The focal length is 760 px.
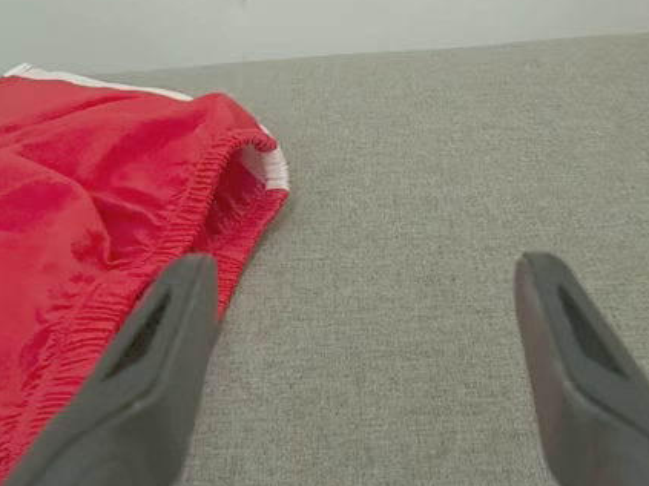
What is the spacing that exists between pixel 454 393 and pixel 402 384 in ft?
0.058

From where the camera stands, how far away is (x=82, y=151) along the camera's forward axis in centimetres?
33.9

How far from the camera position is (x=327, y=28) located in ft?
2.125

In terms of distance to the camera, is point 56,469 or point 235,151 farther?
point 235,151

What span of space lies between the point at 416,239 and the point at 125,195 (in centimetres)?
12.3

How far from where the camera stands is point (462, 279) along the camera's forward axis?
0.288 m

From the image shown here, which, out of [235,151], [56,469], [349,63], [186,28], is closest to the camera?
[56,469]

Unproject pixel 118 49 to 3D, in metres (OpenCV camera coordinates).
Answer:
(-0.182, -0.172, 0.674)

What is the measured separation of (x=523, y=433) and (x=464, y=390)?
2.4cm

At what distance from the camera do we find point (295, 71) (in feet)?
1.558

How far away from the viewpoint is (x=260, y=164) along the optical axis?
0.318 meters

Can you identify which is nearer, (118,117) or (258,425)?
(258,425)

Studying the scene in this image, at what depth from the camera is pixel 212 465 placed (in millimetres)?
242

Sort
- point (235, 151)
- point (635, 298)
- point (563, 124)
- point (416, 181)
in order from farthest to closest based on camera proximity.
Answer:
point (563, 124) > point (416, 181) > point (235, 151) > point (635, 298)

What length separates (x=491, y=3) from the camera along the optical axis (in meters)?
0.622

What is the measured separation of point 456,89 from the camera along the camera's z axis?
42.2 cm

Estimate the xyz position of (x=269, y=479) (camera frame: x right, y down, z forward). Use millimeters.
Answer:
(-17, 72, 236)

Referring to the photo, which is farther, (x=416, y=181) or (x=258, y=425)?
(x=416, y=181)

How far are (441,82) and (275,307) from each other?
211 millimetres

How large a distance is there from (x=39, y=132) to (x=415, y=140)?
0.585ft

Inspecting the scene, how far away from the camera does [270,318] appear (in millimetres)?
283

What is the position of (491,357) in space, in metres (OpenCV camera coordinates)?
(0.057, 0.040, 0.258)

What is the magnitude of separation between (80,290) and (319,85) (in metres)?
0.232
